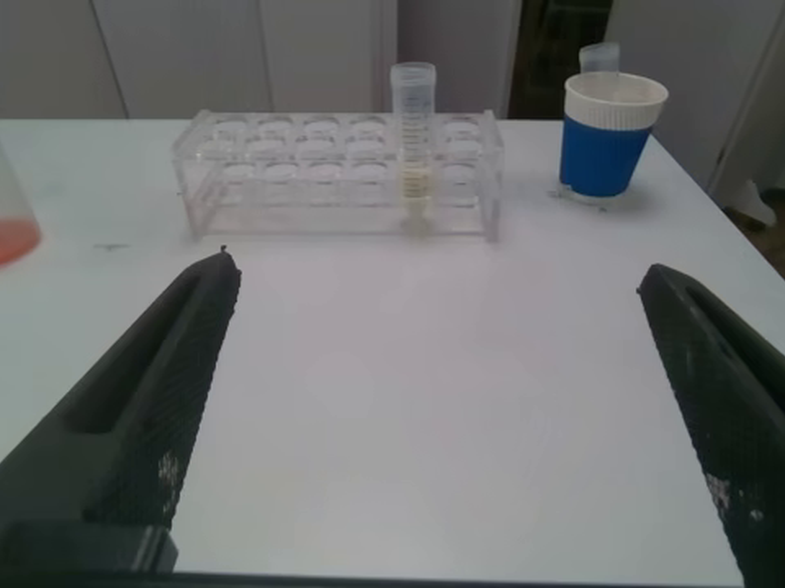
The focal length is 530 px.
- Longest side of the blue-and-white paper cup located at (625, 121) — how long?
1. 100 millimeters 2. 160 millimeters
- 1
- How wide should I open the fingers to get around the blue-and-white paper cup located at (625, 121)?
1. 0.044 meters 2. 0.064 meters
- 2
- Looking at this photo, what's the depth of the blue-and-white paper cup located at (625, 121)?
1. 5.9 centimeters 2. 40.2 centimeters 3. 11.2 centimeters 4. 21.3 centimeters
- 2
